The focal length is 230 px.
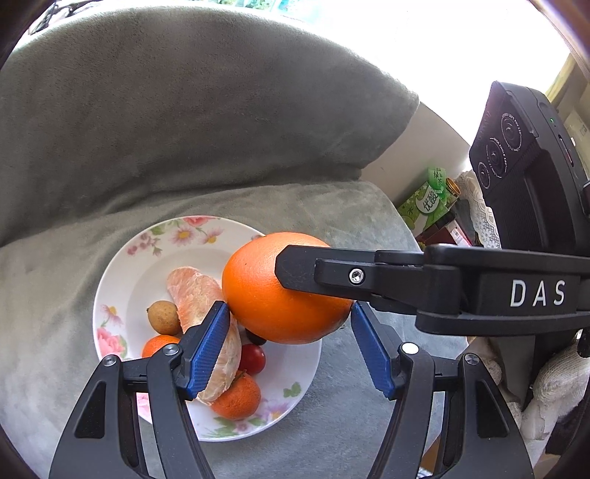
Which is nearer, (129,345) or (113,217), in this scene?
(129,345)

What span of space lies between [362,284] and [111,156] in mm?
164

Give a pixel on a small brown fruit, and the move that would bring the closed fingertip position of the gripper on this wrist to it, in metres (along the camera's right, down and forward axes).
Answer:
(163,317), offset (-0.080, 0.012, -0.010)

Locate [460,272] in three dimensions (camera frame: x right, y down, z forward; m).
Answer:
(0.049, 0.008, 0.051)

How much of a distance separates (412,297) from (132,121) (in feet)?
0.55

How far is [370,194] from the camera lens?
32.9 cm

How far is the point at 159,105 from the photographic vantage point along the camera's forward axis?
10.1 centimetres

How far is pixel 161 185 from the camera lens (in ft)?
0.51

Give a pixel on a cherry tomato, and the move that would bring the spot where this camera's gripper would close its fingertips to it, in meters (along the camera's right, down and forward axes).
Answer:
(253, 359), offset (-0.024, 0.041, 0.001)

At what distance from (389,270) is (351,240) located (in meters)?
0.20

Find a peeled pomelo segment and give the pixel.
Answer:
(192, 291)

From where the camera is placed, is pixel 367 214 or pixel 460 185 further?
pixel 460 185

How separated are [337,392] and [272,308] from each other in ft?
0.43

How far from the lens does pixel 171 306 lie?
0.13 metres

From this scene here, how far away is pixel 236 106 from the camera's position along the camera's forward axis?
0.433ft

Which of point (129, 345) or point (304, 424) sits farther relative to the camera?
point (304, 424)

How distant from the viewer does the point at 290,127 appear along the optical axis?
0.17 m

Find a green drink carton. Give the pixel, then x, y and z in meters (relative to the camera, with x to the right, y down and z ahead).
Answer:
(424,203), at (0.380, -0.114, 0.556)

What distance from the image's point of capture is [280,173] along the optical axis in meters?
0.22

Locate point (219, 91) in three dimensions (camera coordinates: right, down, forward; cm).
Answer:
(-4.6, -9.7, 11.5)

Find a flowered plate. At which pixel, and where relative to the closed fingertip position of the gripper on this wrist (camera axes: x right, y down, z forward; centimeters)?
(122,265), offset (-11.9, -1.9, -0.4)

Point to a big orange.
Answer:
(273, 291)

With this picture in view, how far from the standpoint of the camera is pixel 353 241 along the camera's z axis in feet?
0.87
